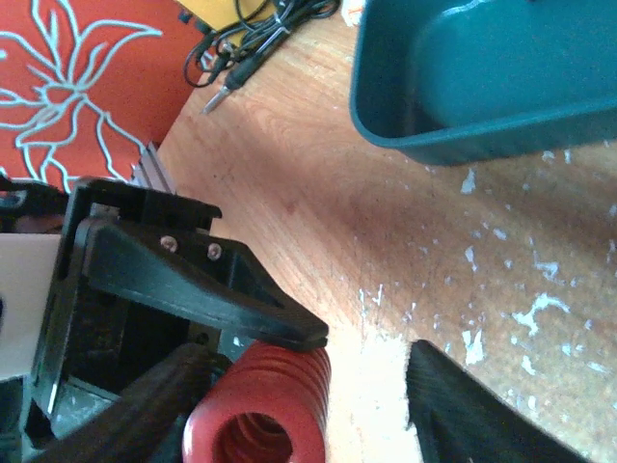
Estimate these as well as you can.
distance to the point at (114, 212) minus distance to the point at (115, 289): 27 mm
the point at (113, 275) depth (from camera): 119 mm
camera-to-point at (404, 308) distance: 271 mm
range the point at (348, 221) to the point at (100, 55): 491 mm
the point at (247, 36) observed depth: 460 mm
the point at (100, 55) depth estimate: 560 mm
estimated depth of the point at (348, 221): 326 mm
